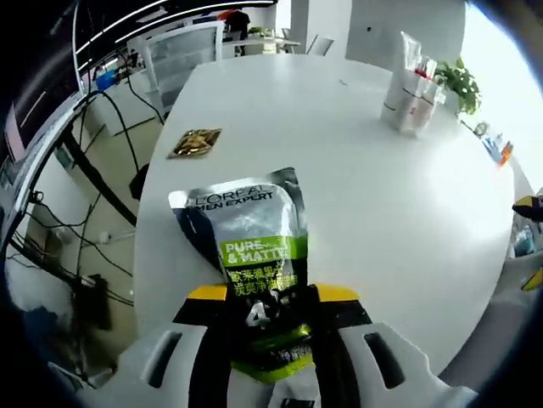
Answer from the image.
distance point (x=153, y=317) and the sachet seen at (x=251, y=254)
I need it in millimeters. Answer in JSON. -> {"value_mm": 106}
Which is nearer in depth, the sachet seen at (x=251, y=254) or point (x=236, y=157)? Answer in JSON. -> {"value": "sachet seen at (x=251, y=254)"}
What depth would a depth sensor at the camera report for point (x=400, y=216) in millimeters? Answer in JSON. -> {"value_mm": 154}
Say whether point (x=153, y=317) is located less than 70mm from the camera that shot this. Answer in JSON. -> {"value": false}
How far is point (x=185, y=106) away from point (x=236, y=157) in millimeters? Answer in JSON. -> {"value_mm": 227}
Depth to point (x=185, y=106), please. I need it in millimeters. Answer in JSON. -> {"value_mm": 299}
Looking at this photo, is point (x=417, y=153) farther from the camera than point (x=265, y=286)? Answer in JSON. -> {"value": true}
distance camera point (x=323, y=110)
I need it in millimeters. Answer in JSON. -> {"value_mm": 273}
